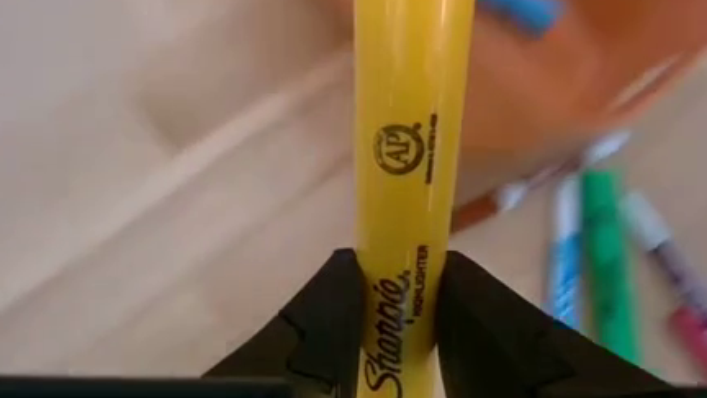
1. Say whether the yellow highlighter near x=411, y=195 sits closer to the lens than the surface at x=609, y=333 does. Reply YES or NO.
YES
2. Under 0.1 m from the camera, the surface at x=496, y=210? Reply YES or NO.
NO
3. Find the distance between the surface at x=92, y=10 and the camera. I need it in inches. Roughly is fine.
around 9 in
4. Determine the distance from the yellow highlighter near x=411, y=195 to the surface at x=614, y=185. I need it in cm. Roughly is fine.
around 23 cm
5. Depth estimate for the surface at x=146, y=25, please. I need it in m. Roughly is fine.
around 0.24 m
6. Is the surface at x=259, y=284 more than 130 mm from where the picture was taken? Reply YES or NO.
YES
